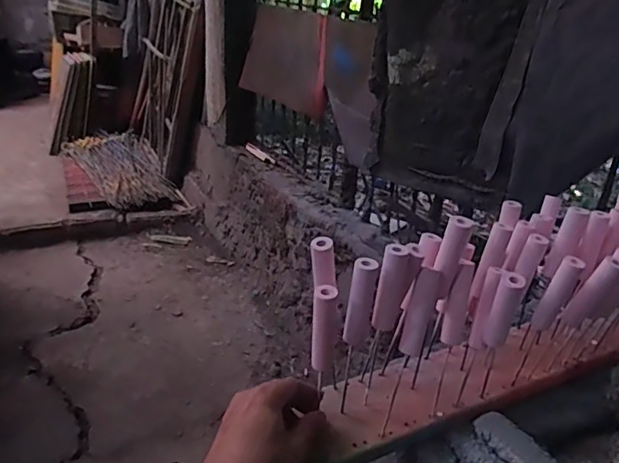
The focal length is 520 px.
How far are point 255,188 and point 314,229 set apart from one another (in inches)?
23.10

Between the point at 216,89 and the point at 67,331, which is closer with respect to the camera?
the point at 67,331

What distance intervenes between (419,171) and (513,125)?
1.359 feet

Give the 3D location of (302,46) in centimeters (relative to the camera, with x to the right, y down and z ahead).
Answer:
(-2.6, -72.0, 202.1)

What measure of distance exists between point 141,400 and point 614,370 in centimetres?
134.9

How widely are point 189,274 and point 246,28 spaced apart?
47.14 inches

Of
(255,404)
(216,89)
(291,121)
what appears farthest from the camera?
(216,89)

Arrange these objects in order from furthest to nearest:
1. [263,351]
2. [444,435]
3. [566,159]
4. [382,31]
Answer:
[263,351] → [382,31] → [566,159] → [444,435]

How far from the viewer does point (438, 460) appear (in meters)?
0.516

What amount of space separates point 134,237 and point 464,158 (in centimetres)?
188.5

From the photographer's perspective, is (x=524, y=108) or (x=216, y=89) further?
(x=216, y=89)

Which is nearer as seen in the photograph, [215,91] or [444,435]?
[444,435]

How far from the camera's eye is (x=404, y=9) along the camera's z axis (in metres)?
1.342

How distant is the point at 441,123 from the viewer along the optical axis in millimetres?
1329

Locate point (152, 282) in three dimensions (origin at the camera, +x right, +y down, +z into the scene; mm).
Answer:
(-698, 226, 2303)

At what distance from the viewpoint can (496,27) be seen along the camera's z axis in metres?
1.131

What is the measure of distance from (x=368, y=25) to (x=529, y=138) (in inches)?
29.80

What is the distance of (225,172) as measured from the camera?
2.808 meters

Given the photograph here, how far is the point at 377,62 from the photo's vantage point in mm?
1440

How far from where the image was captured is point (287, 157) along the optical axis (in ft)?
7.745

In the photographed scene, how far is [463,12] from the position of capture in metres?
1.172

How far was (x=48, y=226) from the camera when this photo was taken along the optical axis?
260.9 centimetres

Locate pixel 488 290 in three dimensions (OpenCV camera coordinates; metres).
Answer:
(0.164, 0.054, 0.476)
